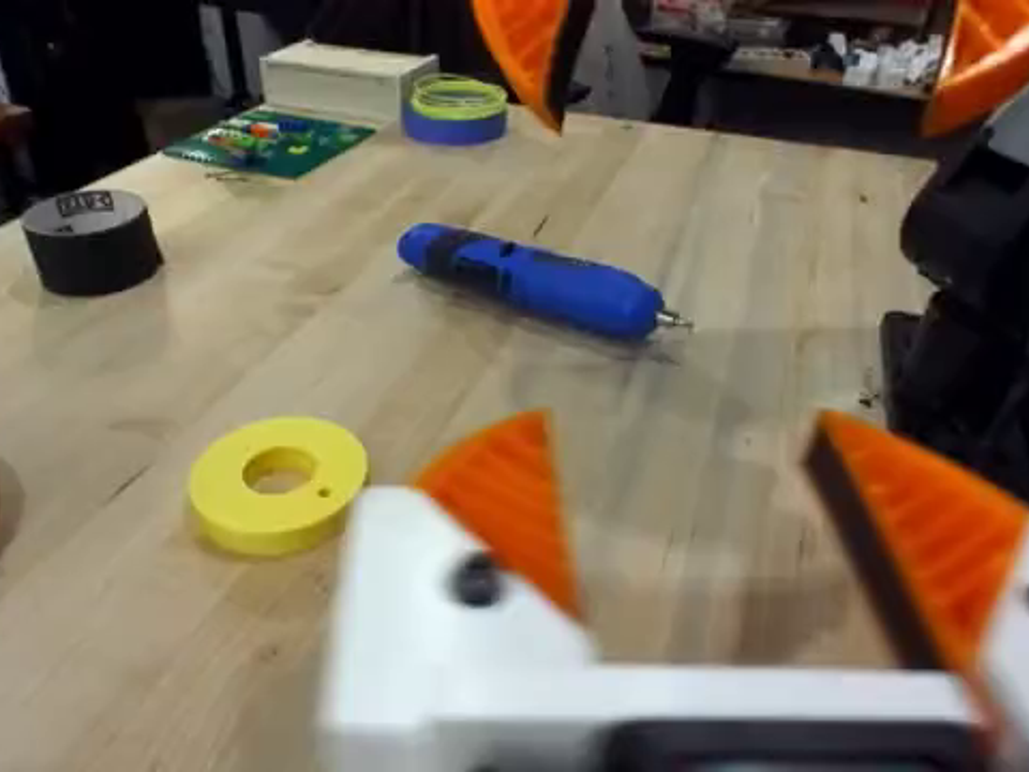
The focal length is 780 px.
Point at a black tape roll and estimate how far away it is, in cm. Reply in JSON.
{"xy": [93, 239], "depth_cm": 55.6}
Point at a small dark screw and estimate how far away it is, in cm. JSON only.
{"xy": [468, 577], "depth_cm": 11.0}
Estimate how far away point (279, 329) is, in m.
0.54
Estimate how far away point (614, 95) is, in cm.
158.0
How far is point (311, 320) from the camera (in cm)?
55.2
